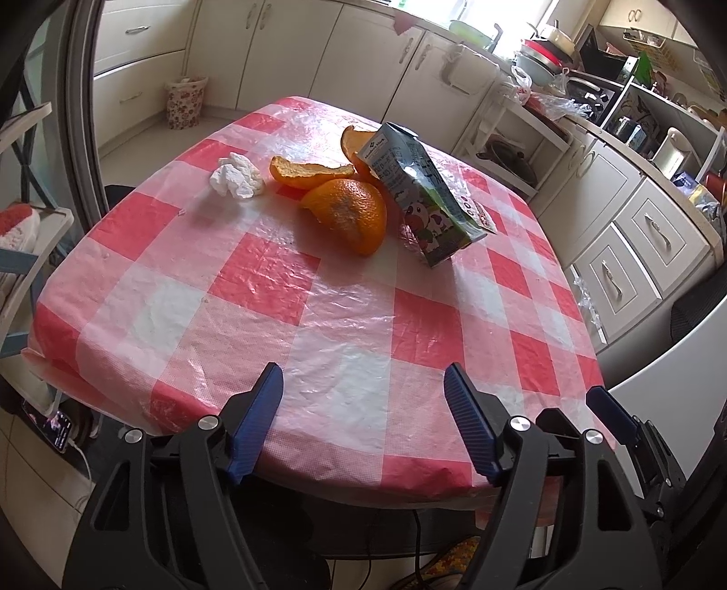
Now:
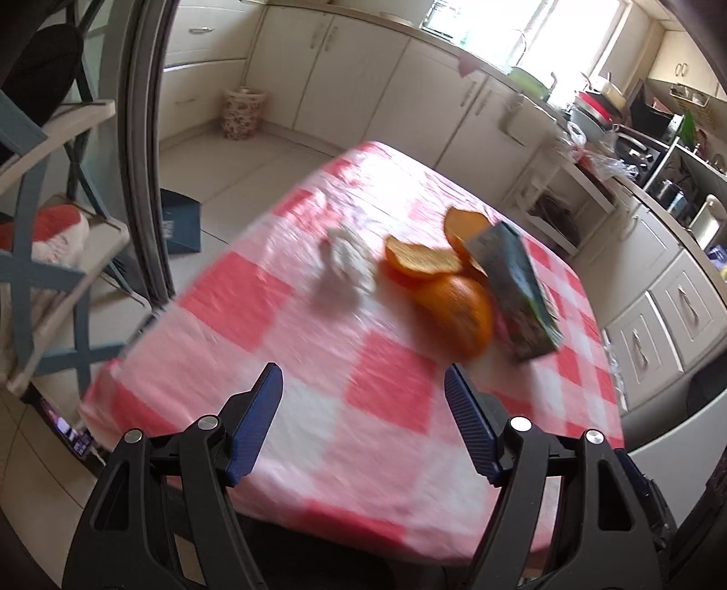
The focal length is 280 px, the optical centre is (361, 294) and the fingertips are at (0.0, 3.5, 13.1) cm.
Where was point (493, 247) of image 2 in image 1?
[382, 147]
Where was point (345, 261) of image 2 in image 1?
[222, 177]
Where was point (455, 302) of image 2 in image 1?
[334, 196]
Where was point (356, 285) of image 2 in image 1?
[237, 198]
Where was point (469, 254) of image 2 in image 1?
[367, 166]
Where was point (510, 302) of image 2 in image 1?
[407, 196]
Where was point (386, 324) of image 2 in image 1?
[266, 228]
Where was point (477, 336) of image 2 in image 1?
[361, 226]
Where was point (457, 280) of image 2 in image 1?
[342, 181]
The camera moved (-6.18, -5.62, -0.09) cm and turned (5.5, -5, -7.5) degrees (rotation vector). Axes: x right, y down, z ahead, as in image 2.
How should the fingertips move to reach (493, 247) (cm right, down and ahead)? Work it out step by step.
Match in image 1: (382, 147)
Lens distortion: too large to triangulate
Depth ≈ 21.5 cm
Right of the camera ≈ 11.1 cm
Down from the camera ≈ -4.0 cm
Offset = (right, down, depth) - fingertips = (11.1, -4.0, 21.5) - (0.0, 3.5, 13.1) = (11.1, -7.5, 8.4) cm
Would the fingertips close on that exact spot? no
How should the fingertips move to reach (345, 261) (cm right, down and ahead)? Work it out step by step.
Match in image 1: (222, 177)
Lens distortion: too large to triangulate
Depth ≈ 18.5 cm
Right of the camera = (x - centre x) × depth / focal length = (345 - 361) × 18.5 / 280 = -1.1 cm
Down from the camera = (y - centre y) × depth / focal length = (261 - 294) × 18.5 / 280 = -2.2 cm
Offset = (right, down, depth) - fingertips = (-1.1, -2.2, 18.5) - (0.0, 3.5, 13.1) = (-1.1, -5.7, 5.4) cm
Would the fingertips close on that exact spot? no
